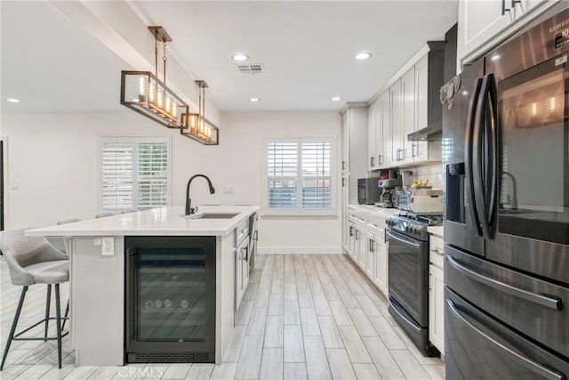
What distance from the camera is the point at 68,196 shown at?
5.67 metres

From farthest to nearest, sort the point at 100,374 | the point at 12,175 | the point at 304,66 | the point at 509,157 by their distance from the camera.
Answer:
the point at 12,175, the point at 304,66, the point at 100,374, the point at 509,157

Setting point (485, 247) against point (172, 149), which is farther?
point (172, 149)

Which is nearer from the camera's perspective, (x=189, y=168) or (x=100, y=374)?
(x=100, y=374)

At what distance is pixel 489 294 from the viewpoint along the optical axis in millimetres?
1282

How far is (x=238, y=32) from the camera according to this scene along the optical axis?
9.14 ft

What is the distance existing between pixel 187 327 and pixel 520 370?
1.89 meters

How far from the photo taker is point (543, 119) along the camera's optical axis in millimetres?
1047

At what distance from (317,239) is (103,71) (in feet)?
13.6

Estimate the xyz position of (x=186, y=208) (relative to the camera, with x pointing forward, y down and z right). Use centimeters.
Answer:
(321, 19, -102)

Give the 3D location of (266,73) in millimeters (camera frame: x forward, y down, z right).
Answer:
(3783, -1423, -223)

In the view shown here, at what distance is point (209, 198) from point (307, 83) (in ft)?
9.25

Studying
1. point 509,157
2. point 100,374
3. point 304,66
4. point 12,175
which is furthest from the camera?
point 12,175

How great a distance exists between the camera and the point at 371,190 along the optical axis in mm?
4676

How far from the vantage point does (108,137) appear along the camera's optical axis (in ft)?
18.6

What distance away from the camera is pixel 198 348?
2.14 metres

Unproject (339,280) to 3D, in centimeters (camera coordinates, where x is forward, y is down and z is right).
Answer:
(405, 119, 72)

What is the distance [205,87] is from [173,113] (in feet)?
4.73

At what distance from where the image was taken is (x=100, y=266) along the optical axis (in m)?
2.09

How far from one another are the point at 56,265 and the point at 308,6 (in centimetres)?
277

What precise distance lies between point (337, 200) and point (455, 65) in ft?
11.1

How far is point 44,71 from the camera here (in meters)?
3.54

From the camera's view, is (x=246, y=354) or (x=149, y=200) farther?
(x=149, y=200)
